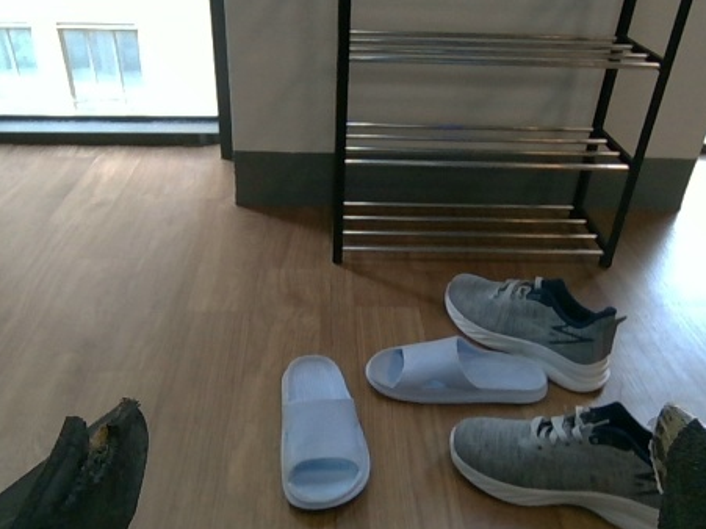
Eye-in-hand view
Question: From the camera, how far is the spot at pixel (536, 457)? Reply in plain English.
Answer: The z-distance from the camera to the spot at pixel (536, 457) is 66.6 centimeters.

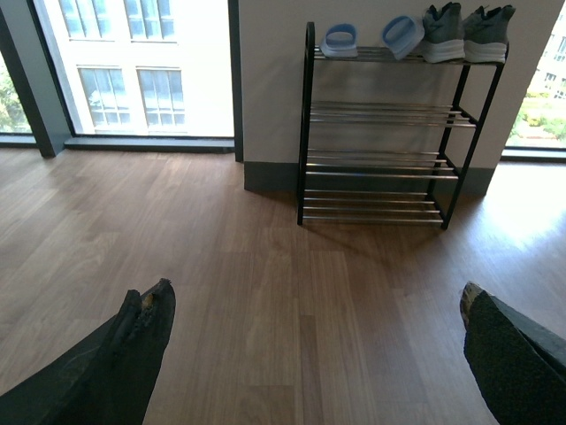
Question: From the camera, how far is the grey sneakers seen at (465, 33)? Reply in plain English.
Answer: The z-distance from the camera to the grey sneakers seen at (465, 33) is 80.7 centimeters.

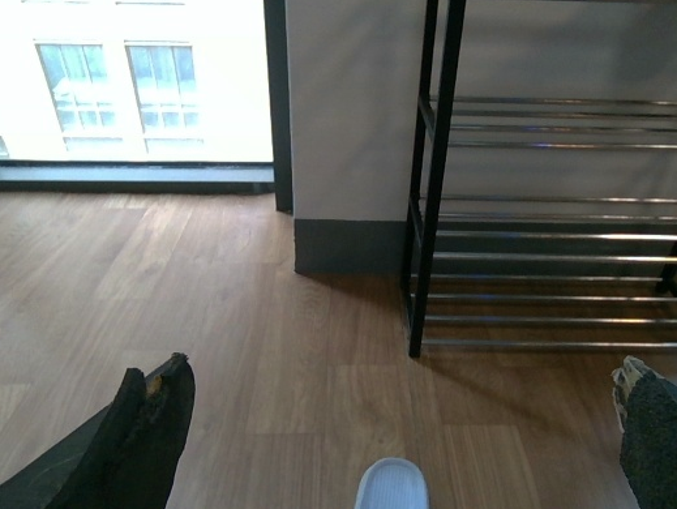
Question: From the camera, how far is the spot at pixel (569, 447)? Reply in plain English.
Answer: The z-distance from the camera to the spot at pixel (569, 447) is 67.5 centimeters.

